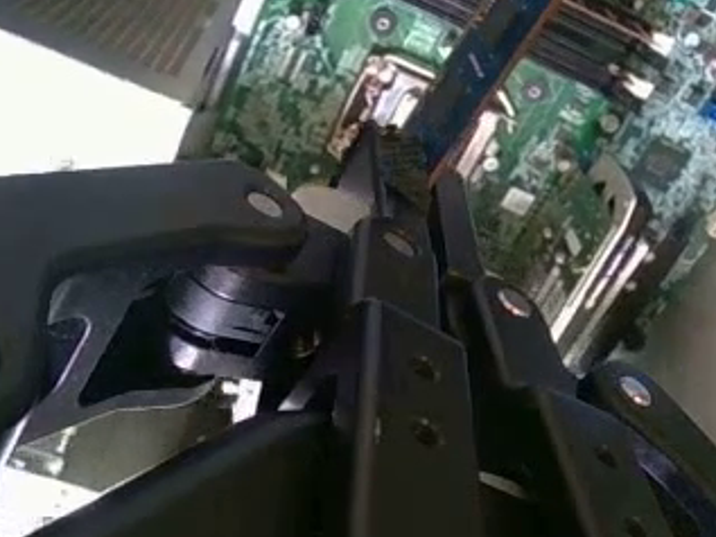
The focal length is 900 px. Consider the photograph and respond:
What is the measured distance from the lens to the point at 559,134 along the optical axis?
0.406 m

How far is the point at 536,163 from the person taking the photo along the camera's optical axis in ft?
1.359

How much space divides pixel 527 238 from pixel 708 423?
0.116 metres

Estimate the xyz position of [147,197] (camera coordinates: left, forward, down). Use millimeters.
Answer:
(23, 98, -8)

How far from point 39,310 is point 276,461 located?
0.025 metres

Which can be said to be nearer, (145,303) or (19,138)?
(145,303)

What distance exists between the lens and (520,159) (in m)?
0.413

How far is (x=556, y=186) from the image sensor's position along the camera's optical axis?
0.416m

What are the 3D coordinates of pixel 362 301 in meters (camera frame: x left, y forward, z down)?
(-0.001, 0.100, 0.004)

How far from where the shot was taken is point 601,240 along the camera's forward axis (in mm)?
358

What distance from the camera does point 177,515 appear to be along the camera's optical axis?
7.1cm

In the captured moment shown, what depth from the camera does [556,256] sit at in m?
0.389

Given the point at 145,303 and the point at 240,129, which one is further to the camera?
the point at 240,129

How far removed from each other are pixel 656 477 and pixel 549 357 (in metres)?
0.020

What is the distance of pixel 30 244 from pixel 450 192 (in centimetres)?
8.1

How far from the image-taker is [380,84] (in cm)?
39.0

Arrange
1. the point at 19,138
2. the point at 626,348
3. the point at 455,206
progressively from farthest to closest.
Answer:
the point at 626,348
the point at 19,138
the point at 455,206

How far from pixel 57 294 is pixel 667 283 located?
1.335 feet

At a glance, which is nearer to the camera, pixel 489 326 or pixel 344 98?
pixel 489 326

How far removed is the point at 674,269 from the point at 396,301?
369 mm

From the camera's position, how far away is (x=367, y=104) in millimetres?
394

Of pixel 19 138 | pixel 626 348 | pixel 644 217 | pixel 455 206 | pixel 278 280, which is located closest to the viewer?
pixel 278 280

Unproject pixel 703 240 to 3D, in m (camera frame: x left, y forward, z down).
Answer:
(-0.170, 0.435, -0.014)
